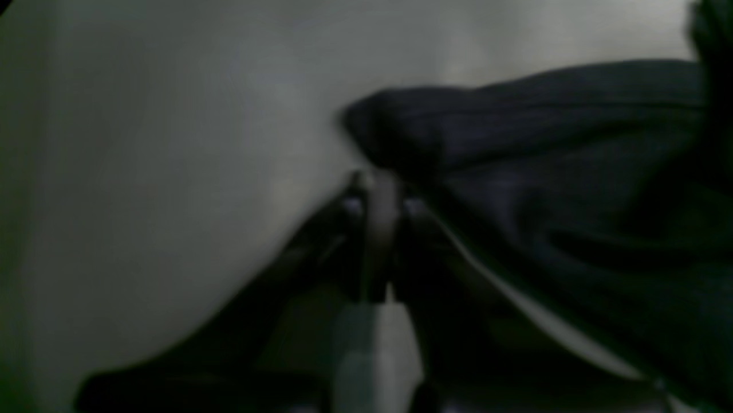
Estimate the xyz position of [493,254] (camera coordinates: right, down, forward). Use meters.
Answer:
(0.049, 0.018, 0.126)

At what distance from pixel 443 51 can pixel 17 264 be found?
184 mm

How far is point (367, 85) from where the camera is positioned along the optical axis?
0.132 m

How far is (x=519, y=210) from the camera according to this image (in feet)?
0.420

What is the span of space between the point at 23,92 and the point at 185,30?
66 millimetres

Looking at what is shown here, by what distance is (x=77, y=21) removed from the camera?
125 millimetres

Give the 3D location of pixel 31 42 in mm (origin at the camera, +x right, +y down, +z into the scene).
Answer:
(-138, -68, 122)

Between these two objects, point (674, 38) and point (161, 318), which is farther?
point (674, 38)

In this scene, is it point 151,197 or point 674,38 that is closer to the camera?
point 151,197

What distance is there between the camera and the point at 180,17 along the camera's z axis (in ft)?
0.426

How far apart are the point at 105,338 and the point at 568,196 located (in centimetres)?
18.7

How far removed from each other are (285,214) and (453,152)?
2.84 inches

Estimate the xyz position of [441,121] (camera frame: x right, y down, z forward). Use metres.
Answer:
(0.028, -0.036, 0.129)

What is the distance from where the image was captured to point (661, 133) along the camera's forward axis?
0.141m

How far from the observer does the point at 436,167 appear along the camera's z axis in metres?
0.126

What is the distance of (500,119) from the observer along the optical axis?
5.27 inches

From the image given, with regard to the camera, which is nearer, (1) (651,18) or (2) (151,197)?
(2) (151,197)

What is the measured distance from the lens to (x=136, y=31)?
5.00 inches

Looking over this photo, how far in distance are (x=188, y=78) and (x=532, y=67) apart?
0.487ft

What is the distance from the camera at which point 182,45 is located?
0.128 meters

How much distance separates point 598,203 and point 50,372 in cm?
21.8
